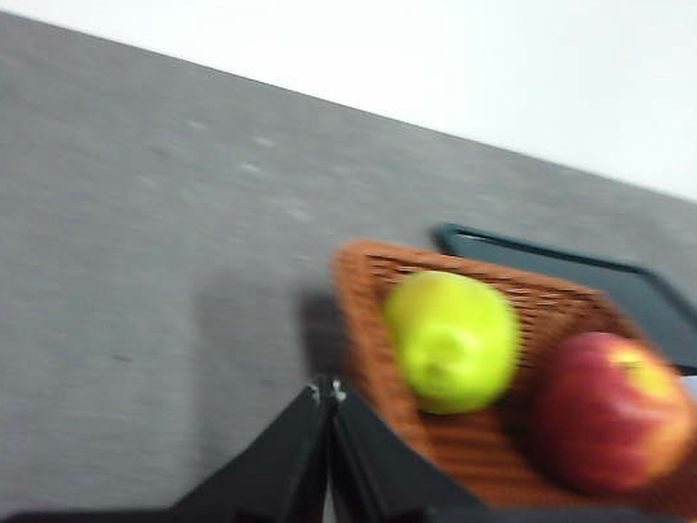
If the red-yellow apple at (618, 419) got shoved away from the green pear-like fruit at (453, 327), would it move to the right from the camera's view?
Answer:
yes
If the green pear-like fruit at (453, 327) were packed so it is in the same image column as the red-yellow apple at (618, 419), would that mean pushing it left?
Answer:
no
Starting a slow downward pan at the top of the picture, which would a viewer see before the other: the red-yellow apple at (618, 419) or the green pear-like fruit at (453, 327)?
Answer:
the green pear-like fruit
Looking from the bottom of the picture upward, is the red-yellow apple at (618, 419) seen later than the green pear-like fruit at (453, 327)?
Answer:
no
